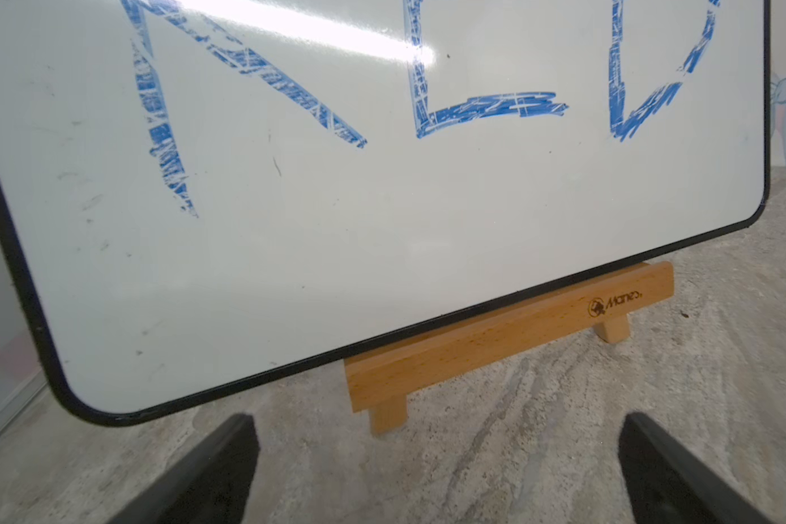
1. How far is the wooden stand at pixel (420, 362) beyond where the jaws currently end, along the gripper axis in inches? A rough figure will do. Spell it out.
three inches
